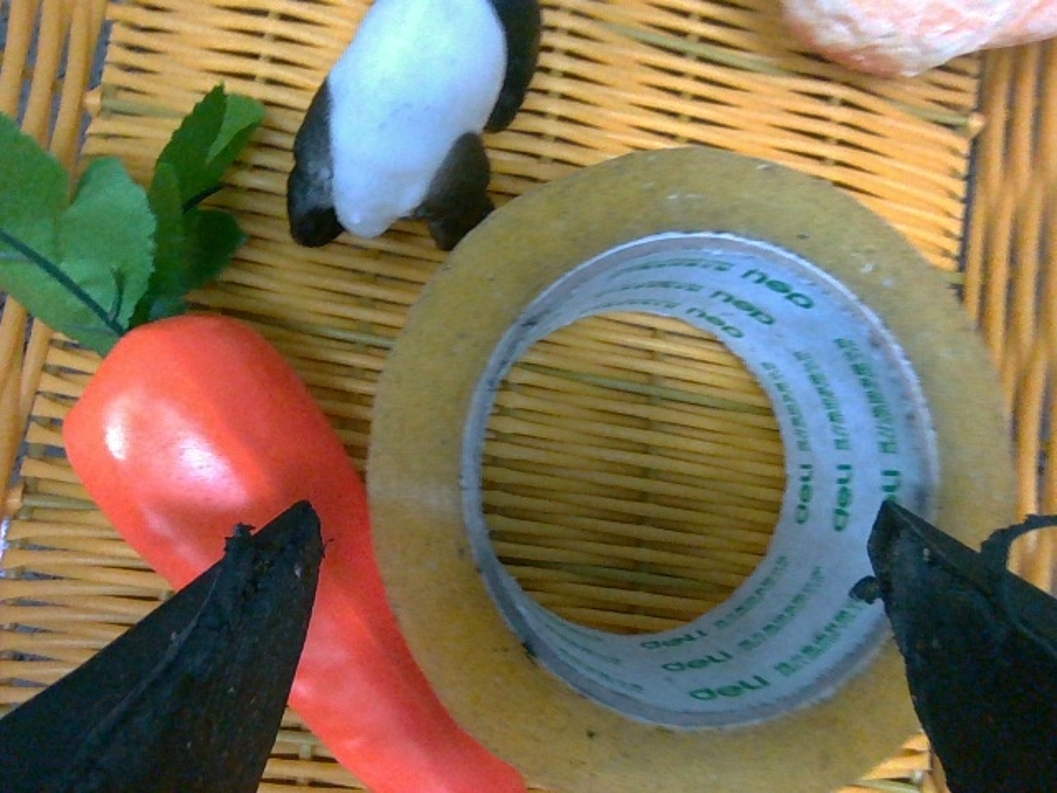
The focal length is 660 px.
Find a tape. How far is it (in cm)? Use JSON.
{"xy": [777, 693], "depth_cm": 10.9}
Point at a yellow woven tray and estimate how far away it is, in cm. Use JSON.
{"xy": [945, 152], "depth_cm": 17.2}
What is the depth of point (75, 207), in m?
0.103
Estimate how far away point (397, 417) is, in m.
0.102
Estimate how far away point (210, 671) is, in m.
0.070
